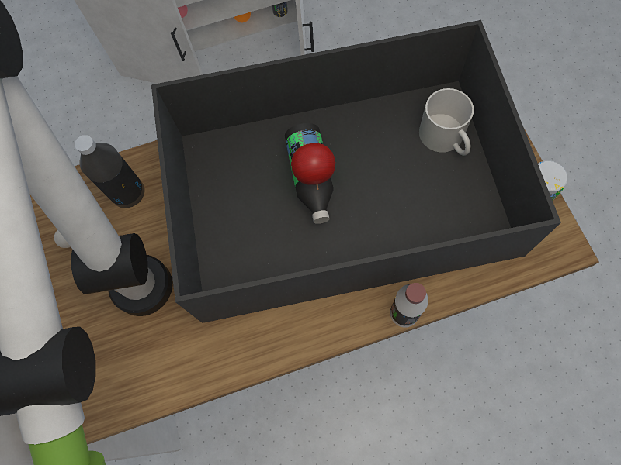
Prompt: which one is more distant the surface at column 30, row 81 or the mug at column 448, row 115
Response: The surface at column 30, row 81.

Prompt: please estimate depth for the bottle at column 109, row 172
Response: 924 mm.

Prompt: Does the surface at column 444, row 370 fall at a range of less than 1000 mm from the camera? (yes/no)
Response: No.

